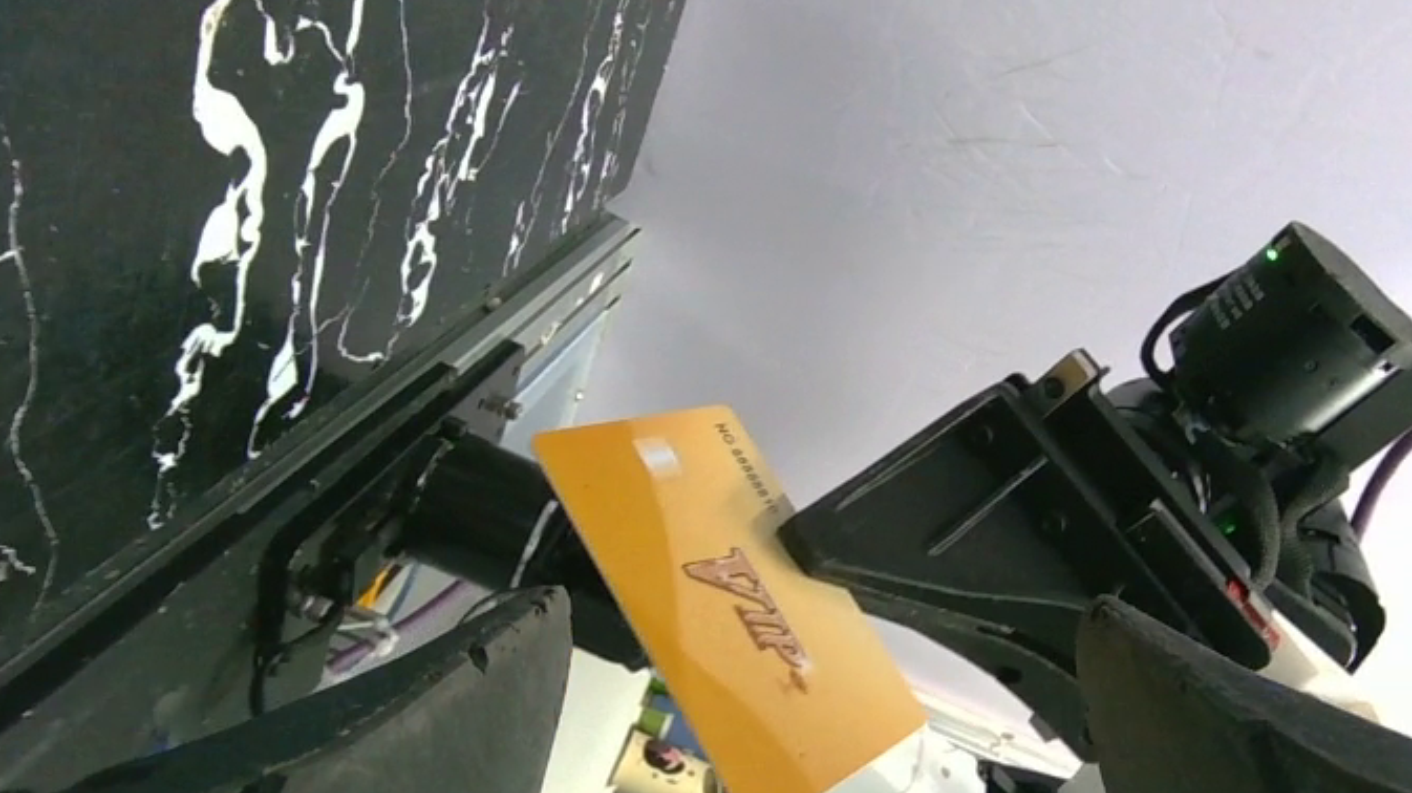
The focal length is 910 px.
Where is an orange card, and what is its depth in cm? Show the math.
Location: (779, 670)
Edges: (632, 420), (842, 778)
Apparent size = √((842 − 632)² + (778 − 420)²) = 415 px
True size ≈ 8.3 cm
Distance = focal length × true size / apparent size = 910 × 8.3 / 415 = 18.2 cm
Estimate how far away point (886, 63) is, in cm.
54.5
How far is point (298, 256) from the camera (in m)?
0.244
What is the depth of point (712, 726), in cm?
15.8
